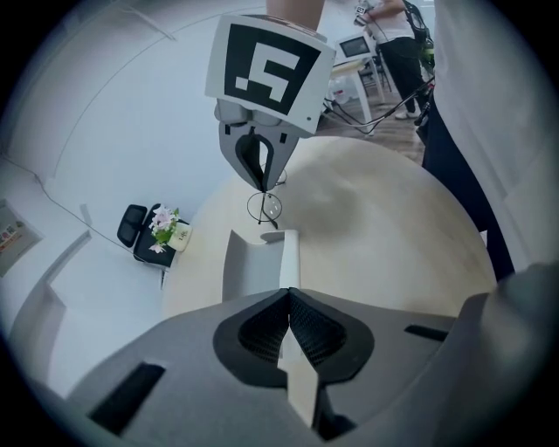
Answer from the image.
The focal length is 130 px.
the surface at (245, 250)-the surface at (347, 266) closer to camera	The surface at (347, 266).
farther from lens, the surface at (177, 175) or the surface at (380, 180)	The surface at (177, 175).
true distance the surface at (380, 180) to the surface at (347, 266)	0.13 metres.
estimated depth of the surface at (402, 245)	0.11 metres.
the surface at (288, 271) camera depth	0.15 metres.
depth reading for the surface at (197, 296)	0.28 metres.
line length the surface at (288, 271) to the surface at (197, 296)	0.30 metres.
